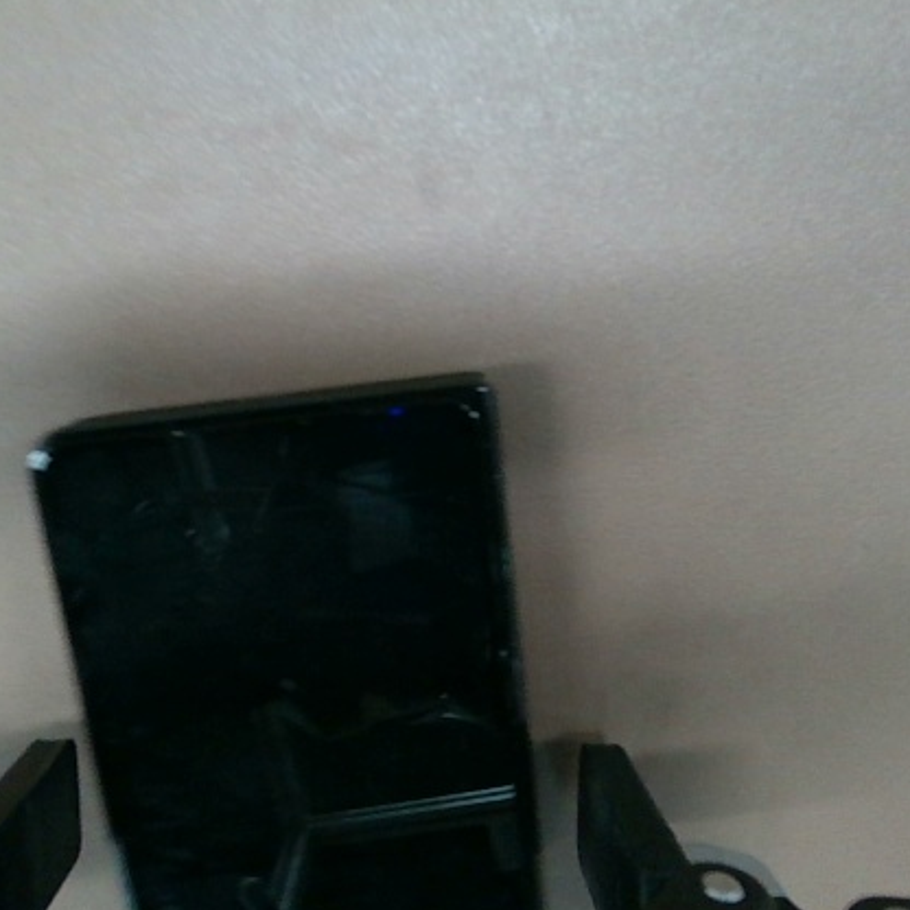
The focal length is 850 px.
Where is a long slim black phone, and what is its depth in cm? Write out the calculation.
Pixel: (285, 585)
Opposite edges: (87, 709), (520, 664)
Size in pixels = √((520 − 87)² + (709 − 664)²) = 435 px
Physical size ≈ 6.6 cm
Distance = focal length × physical size / size in pixels = 850 × 6.6 / 435 = 12.9 cm
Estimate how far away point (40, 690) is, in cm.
14.4
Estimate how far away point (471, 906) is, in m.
0.14
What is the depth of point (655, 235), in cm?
12.5
